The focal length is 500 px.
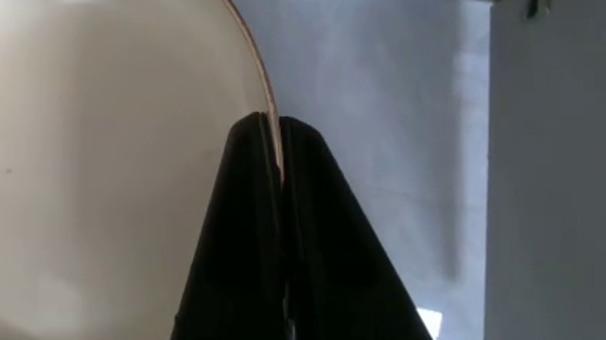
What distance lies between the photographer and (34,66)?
5.92 inches

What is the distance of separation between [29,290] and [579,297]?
0.411m

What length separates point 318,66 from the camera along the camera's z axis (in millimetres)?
712

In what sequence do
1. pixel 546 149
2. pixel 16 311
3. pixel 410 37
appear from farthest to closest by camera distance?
pixel 410 37 → pixel 546 149 → pixel 16 311

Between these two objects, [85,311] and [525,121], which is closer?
[85,311]

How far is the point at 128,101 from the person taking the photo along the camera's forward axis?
0.488ft

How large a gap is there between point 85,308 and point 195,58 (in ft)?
0.283

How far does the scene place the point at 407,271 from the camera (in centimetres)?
75.4

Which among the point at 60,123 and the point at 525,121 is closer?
the point at 60,123

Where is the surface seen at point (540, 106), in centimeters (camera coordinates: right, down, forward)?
(21.7, -6.0, 49.1)

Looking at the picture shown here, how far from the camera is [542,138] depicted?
19.16 inches

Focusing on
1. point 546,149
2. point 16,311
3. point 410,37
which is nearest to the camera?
point 16,311

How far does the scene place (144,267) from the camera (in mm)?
153

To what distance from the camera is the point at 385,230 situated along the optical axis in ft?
2.446

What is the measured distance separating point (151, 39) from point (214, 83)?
0.96 inches

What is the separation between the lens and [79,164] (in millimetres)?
153

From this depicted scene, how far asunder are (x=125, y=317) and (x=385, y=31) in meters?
0.624

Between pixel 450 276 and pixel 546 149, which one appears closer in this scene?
pixel 546 149

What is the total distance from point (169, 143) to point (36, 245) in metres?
0.057

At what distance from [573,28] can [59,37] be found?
41.9 cm

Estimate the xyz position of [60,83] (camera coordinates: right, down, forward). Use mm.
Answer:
(-77, -28, 150)

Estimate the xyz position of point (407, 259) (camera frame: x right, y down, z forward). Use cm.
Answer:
(14.6, 12.8, 75.2)

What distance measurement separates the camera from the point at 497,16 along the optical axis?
0.599 metres
